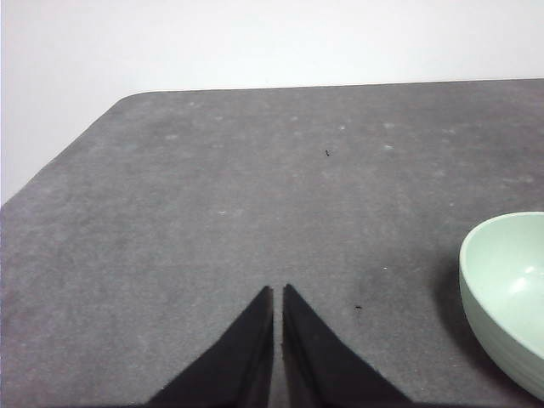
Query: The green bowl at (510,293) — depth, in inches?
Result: 10.5 in.
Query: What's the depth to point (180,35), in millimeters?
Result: 658 mm.
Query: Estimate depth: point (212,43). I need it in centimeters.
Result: 66.5 cm.
